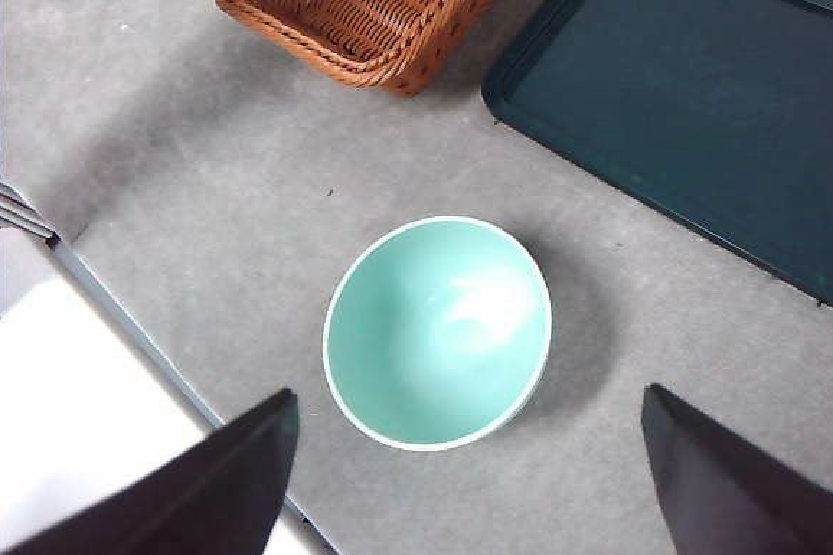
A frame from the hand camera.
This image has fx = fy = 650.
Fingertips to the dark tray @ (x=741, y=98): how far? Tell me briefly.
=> Approximately 318 millimetres.
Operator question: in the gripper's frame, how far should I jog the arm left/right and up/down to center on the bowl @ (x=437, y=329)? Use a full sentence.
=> It's 19 millimetres to the left and 106 millimetres down in the gripper's frame.
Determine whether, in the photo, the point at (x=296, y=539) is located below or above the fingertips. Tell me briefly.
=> In the photo, the point at (x=296, y=539) is below the fingertips.
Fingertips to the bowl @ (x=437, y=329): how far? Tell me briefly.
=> Approximately 255 millimetres.
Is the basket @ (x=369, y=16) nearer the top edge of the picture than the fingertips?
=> Yes.
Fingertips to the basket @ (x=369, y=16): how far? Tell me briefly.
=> Approximately 420 millimetres.
